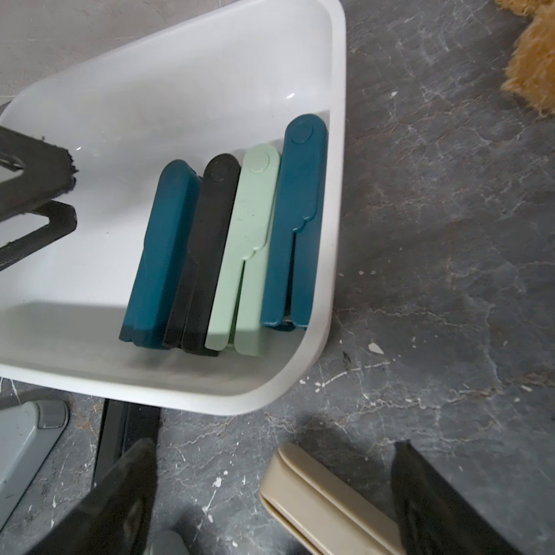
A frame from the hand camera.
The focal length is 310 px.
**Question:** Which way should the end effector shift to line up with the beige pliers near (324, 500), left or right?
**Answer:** Right

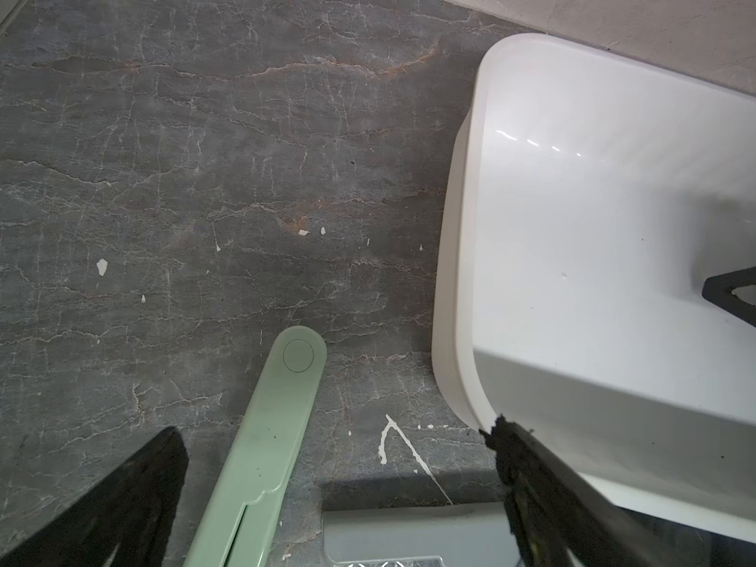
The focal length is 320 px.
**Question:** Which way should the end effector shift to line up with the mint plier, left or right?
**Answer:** Left

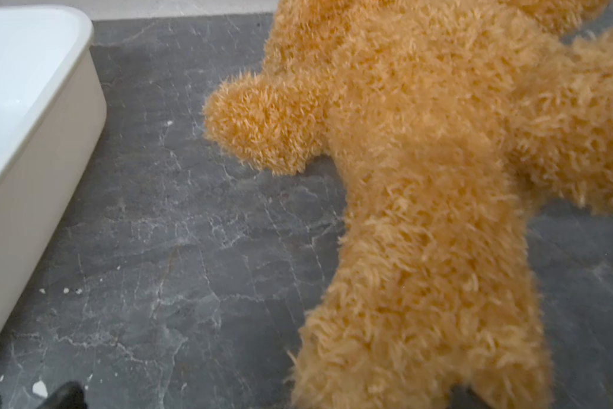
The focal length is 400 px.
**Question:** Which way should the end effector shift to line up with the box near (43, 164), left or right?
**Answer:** Left

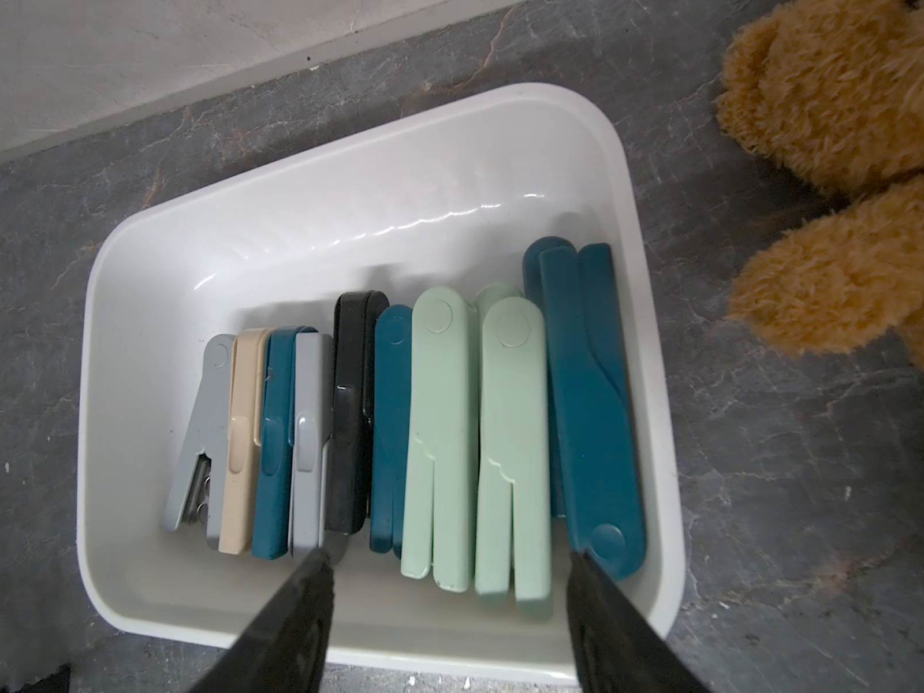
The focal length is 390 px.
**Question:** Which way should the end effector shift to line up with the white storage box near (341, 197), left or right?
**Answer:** Left

